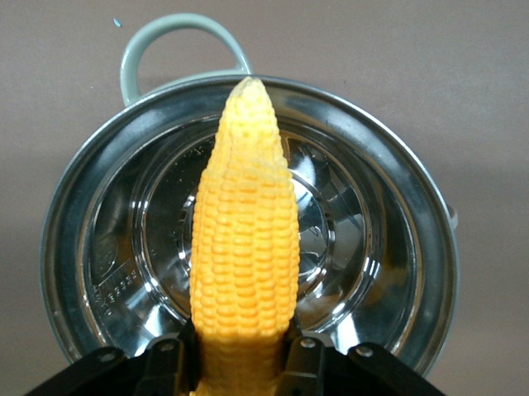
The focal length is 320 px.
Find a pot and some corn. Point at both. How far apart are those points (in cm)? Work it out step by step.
Pot: pixel (412, 248), depth ≈ 18.0 cm
Corn: pixel (245, 232), depth ≈ 12.0 cm
Offset in the image plane ≈ 9.2 cm
Depth offset = 18.0 − 12.0 = 6.0 cm
Straight-line distance = √(offset in the image plane² + depth offset²) = √(9.2² + 6.0²) = 11.0 cm
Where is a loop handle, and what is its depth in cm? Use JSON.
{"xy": [178, 42], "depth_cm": 27.4}
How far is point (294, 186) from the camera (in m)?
0.265
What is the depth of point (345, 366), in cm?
10.9
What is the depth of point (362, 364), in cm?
10.2
